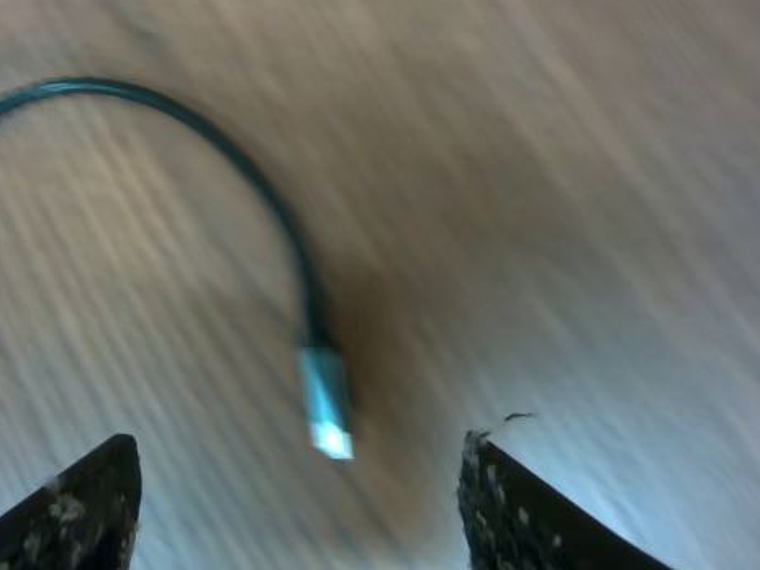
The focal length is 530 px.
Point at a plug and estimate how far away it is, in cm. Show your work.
Position in the image: (323, 370)
Edges: (319, 348), (335, 458)
Size in pixels = √((335 − 319)² + (458 − 348)²) = 111 px
Actual size ≈ 3.0 cm
Distance = focal length × actual size ÷ size in pixels = 530 × 3.0 ÷ 111 = 14.3 cm
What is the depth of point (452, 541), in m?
0.14
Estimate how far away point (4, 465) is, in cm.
15.6
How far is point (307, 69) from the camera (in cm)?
15.9
